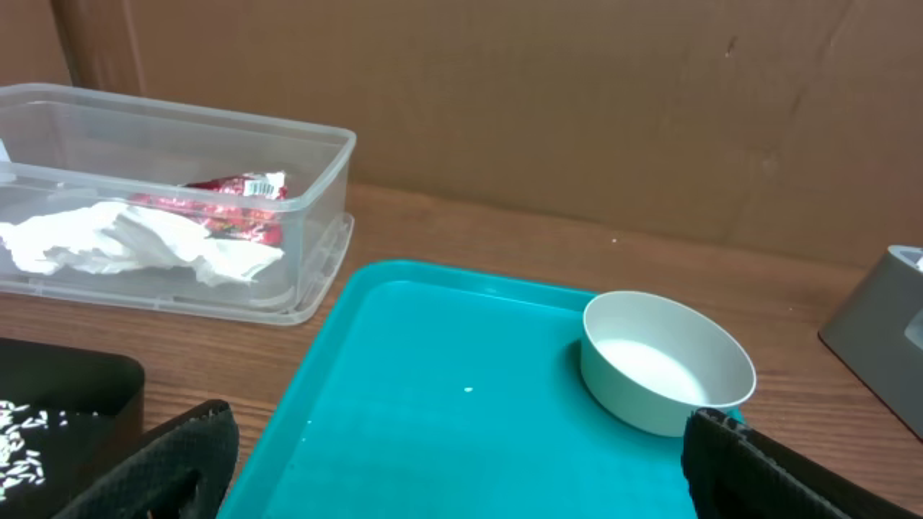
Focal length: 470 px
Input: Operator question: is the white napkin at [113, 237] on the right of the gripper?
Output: no
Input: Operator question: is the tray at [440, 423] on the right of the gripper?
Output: no
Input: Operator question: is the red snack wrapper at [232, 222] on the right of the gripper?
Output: no
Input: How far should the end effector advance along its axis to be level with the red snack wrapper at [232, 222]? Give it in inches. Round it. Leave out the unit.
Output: 9
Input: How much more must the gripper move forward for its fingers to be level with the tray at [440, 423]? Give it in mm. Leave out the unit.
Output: 152
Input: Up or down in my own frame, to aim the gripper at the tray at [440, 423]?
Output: down
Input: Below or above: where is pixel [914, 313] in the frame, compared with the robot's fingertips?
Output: above
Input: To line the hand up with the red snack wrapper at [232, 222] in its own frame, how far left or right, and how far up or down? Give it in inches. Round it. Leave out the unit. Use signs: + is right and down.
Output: -6, 2
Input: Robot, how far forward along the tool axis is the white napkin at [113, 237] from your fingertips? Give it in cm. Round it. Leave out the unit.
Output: 24
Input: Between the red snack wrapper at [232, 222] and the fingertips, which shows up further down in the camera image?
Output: the fingertips
